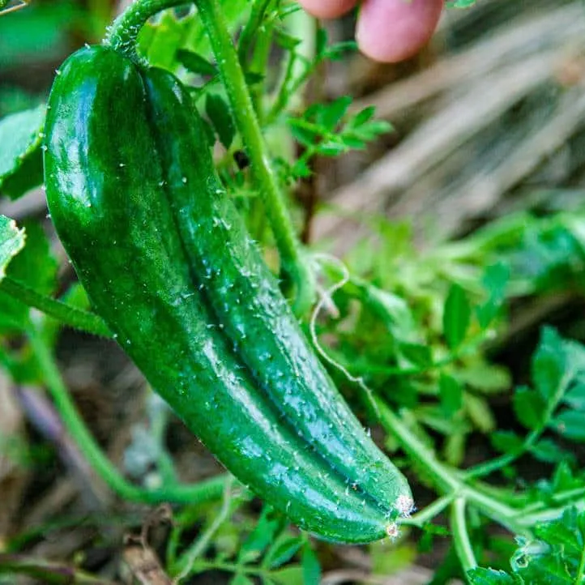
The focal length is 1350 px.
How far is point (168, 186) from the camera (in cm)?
34.4
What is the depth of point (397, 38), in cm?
38.0
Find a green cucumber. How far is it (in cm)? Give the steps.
Position in the image: (204, 299)
Edge pixels: (60, 70), (356, 540)
Apparent size = sqrt((356 - 60)^2 + (540 - 70)^2) = 555 px
Real size ≈ 14.0 cm
Depth = focal length * real size / apparent size = 1350 * 14.0 / 555 = 34.1 cm
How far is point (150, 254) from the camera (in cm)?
33.8
